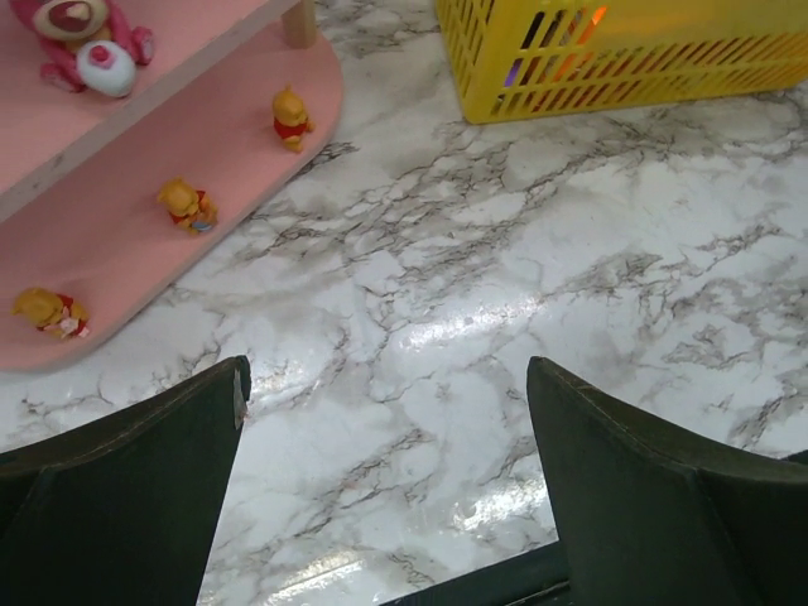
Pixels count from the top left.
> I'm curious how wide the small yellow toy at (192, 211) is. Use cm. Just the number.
3.2
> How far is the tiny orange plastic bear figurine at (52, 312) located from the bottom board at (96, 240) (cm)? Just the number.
7.4
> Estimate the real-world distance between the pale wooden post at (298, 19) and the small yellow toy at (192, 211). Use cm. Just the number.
19.1
